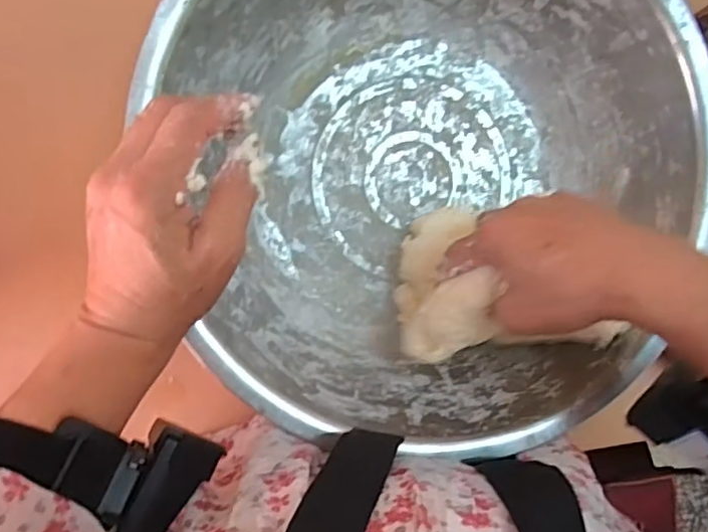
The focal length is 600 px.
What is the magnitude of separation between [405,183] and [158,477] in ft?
0.84

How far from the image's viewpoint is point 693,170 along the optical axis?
0.37 meters

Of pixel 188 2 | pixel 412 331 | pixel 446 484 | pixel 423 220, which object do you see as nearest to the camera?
pixel 446 484

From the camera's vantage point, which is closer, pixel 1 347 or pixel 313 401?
pixel 313 401

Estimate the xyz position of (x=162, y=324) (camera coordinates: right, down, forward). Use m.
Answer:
(-0.087, 0.027, 0.282)

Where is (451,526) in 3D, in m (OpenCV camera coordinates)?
(0.041, 0.109, 0.249)

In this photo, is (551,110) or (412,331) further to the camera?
(551,110)

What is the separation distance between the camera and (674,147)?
0.38 m

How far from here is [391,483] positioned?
278 millimetres

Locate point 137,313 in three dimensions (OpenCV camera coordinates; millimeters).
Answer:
(-96, 21, 277)

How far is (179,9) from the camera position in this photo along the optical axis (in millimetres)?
327

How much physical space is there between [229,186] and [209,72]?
12.9 centimetres

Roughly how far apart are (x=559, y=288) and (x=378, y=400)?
16.0 centimetres

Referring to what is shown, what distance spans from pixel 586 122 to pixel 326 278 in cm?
22.3

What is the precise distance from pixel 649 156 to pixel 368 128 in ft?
0.65

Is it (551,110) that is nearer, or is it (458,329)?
(458,329)

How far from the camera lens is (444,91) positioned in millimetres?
445

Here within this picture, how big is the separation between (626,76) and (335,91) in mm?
201

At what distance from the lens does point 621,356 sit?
1.202 ft

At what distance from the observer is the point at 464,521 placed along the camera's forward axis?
253mm

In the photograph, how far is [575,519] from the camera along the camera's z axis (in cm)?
24.9

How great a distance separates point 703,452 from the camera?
0.891ft

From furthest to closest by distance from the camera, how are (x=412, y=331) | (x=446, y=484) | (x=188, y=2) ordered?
(x=412, y=331)
(x=188, y=2)
(x=446, y=484)
